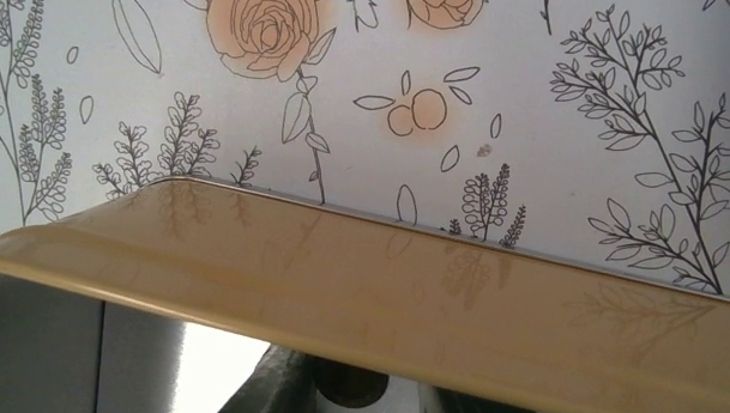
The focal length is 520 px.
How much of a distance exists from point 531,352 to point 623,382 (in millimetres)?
13

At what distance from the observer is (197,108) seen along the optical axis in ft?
0.395

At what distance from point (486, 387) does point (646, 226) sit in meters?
0.065

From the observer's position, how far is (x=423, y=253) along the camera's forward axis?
105 mm

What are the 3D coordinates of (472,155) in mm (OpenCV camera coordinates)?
(24, -11, 113)

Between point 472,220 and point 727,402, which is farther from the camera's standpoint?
point 472,220

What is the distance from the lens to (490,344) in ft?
0.250

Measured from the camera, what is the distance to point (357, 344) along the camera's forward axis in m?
0.071

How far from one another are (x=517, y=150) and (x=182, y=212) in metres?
0.071

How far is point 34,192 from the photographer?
13.3 cm

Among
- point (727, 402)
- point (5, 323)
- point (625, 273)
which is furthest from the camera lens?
point (625, 273)

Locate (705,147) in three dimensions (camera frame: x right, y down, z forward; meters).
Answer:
(0.071, -0.012, 0.105)

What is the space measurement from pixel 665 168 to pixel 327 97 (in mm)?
74

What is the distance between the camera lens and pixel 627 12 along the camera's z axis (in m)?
0.101

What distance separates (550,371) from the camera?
7.2 centimetres

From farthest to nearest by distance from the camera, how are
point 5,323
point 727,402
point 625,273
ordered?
1. point 625,273
2. point 5,323
3. point 727,402

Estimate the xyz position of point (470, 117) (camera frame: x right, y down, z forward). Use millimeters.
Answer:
(23, -19, 111)

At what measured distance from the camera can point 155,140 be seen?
0.407 ft

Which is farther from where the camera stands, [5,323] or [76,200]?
[76,200]

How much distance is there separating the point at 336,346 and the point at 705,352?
0.063 m

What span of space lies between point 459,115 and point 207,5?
0.203 ft

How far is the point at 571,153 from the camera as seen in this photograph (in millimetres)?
110

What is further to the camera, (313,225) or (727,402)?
(313,225)
